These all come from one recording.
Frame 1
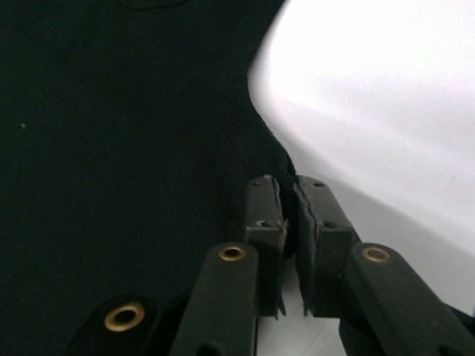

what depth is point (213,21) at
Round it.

19 centimeters

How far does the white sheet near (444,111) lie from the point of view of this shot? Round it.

12 centimeters

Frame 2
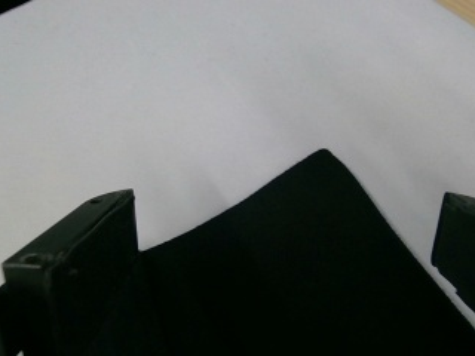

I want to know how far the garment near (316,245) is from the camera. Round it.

12 centimeters

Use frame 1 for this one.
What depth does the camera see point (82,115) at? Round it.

19 centimeters

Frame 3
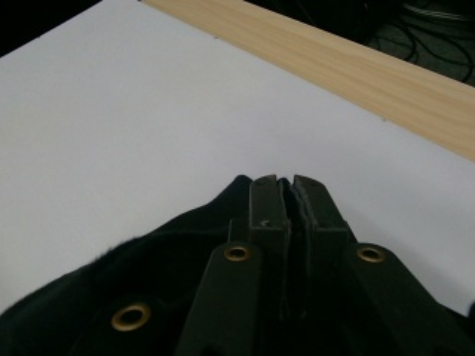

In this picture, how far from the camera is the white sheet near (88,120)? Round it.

30 centimeters

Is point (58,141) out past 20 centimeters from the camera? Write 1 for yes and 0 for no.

1

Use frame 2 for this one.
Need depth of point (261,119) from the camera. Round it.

15 centimeters

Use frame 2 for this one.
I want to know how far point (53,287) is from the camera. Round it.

6 centimeters

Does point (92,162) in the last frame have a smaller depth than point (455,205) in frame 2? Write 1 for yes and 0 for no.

0

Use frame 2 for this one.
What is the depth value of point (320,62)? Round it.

16 centimeters

